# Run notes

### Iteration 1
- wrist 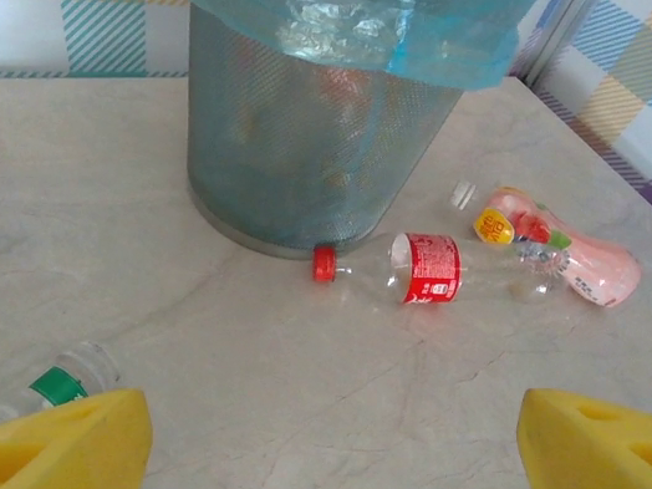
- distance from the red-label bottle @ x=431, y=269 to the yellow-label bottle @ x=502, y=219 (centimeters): 12.7

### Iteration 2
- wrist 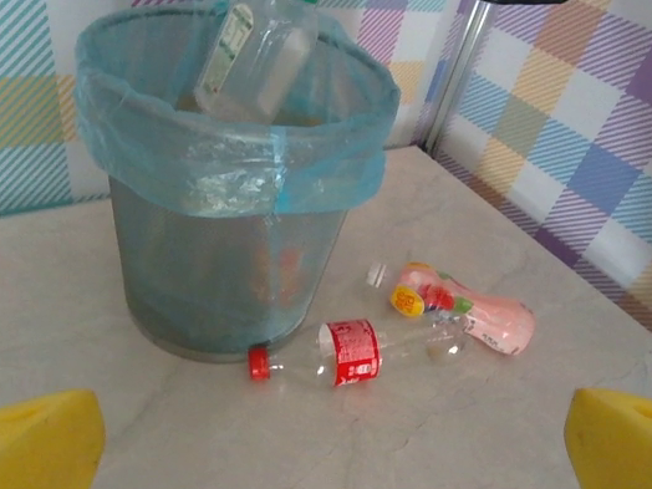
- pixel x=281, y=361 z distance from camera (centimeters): 52.6
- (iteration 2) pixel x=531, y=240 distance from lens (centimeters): 81.9

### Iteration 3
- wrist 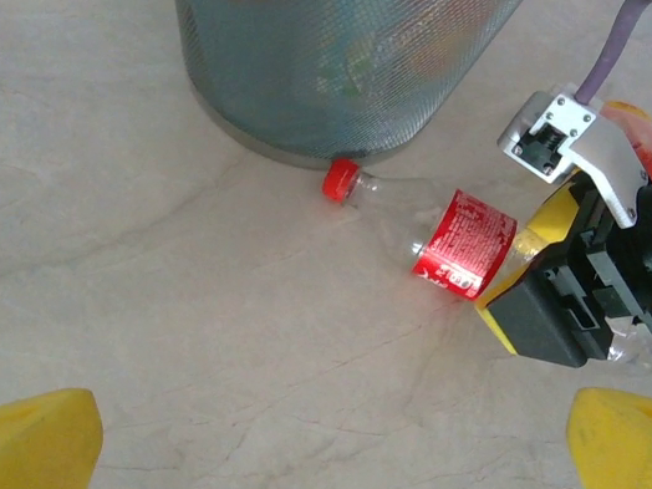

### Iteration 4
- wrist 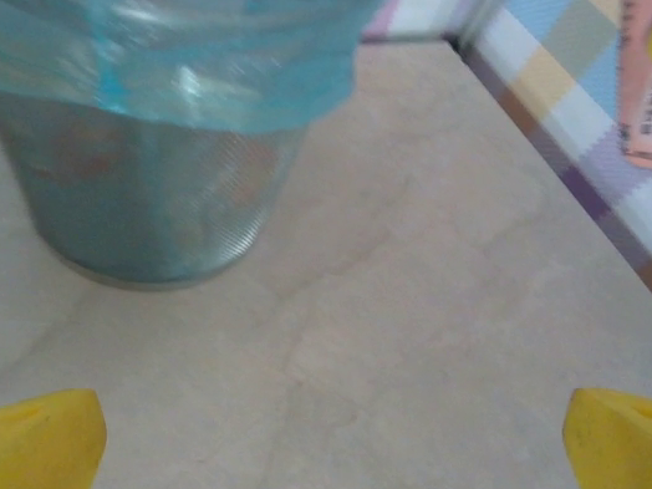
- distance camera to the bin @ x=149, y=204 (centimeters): 31.2
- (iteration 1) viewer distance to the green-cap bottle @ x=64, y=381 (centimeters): 30.0
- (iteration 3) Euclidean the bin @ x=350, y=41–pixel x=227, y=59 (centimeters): 8.9
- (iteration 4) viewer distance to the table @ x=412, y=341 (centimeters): 47.0
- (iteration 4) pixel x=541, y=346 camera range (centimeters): 51.4
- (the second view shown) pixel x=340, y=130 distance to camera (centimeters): 34.6
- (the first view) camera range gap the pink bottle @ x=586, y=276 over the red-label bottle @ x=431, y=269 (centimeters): 6.6
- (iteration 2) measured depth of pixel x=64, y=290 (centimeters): 53.4
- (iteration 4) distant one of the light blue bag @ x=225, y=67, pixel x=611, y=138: pixel x=611, y=138
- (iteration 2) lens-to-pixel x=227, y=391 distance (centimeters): 48.6
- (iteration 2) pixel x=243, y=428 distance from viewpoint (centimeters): 46.2
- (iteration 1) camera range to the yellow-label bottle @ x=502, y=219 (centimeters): 50.6
